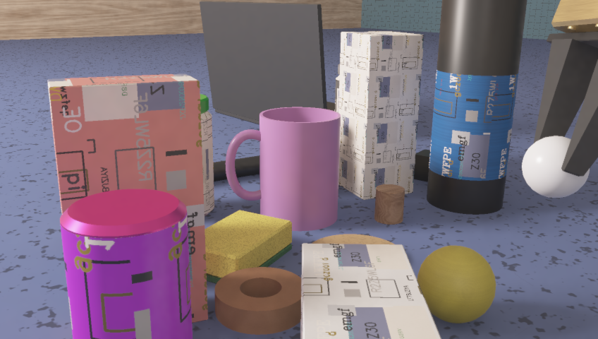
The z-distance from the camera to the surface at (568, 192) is 364 mm.
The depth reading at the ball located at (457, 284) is 406 mm.
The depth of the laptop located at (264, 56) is 1024 mm.
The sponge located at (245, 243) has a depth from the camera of 497 mm.
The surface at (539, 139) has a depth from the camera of 391 mm.
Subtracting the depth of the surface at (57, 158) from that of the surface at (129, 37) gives 2934 mm.
